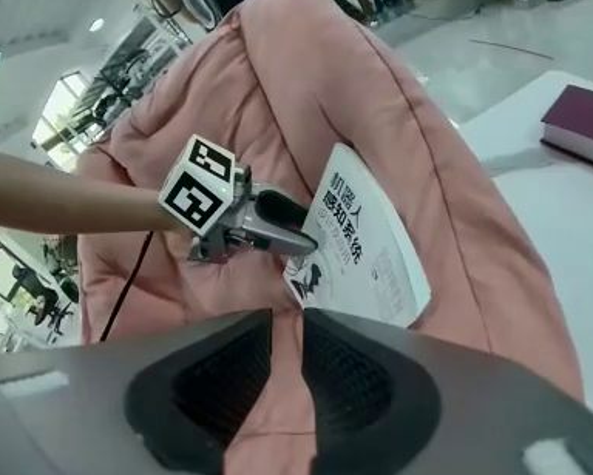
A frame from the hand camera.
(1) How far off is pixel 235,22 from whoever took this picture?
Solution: 26.9 cm
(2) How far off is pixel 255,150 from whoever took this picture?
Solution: 33.9 cm
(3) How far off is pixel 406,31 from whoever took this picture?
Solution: 186.3 cm
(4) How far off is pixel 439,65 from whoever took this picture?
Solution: 131.9 cm
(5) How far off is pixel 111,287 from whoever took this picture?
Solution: 38.2 cm
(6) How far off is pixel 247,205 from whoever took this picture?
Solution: 29.0 cm
